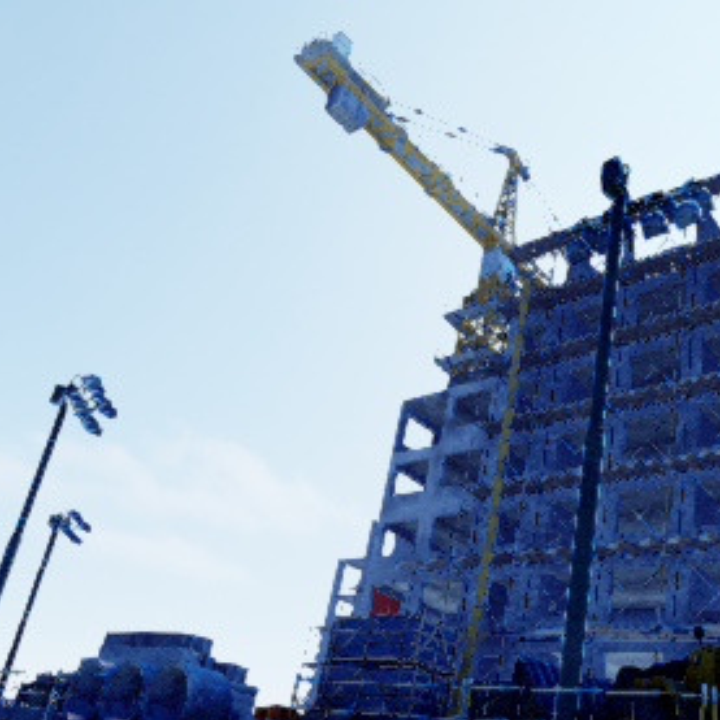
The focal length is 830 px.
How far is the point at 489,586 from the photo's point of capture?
42.2 metres

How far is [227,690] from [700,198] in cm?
1412

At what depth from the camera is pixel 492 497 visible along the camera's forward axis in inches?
1652

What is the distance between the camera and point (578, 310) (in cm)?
4806

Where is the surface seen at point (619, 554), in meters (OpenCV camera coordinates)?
(12.49, 9.34, 37.69)

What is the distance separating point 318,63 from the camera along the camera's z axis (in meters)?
64.1

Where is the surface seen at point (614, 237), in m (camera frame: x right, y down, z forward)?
(4.76, -2.18, 15.46)

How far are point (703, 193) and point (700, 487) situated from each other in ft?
86.3

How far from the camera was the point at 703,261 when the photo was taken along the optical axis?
1692 inches

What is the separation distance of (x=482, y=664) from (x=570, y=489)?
10.1m

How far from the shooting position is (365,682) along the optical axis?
13.7 m

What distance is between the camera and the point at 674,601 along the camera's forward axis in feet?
112

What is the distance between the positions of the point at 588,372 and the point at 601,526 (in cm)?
1065

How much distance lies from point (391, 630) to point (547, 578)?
28987 millimetres

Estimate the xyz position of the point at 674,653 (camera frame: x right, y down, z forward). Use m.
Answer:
(13.68, 12.72, 33.27)

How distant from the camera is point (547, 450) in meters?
44.2

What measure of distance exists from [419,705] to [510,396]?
105 ft

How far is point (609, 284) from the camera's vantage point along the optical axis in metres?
14.9
